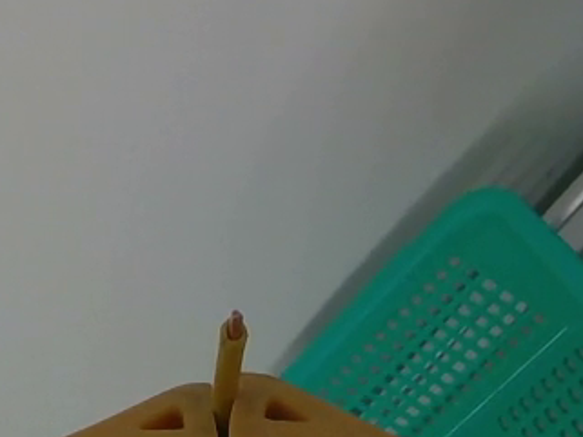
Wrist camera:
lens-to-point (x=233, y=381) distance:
8.5 cm
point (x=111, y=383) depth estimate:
51.3 cm
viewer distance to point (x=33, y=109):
38.6 cm
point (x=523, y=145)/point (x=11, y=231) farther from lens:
point (x=523, y=145)
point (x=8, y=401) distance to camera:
49.3 cm
